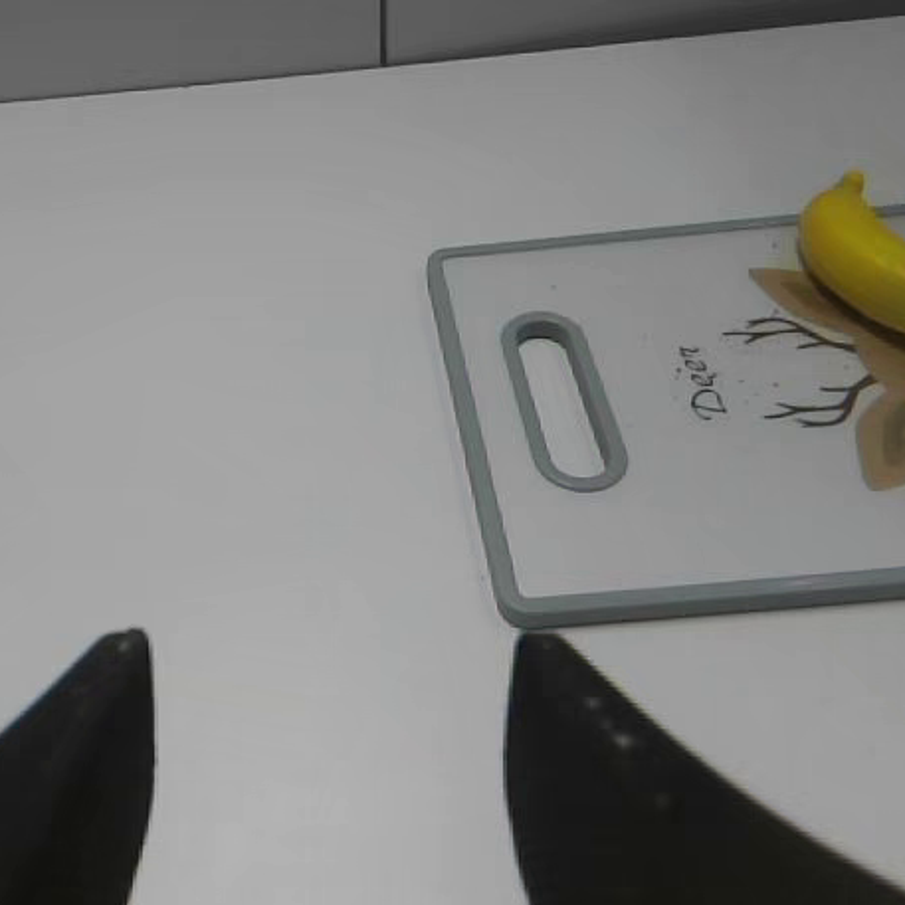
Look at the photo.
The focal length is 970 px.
(1) how much further does the gripper need to advance to be level with the glossy yellow plastic banana
(in inches) No need to be exact.
Solution: Looking down the gripper's axis, the fingertips are behind the glossy yellow plastic banana by 13 inches.
(2) Should the end effector go left or right so it's aligned with the grey-rimmed white cutting board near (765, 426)?
Solution: Compared with the jaws, the grey-rimmed white cutting board is off to the right.
(3) Suppose you drive the end effector forward by 20 inches. Would you still come up short of the grey-rimmed white cutting board?
Solution: no
(4) Whether the glossy yellow plastic banana is to the gripper's right.
Solution: yes
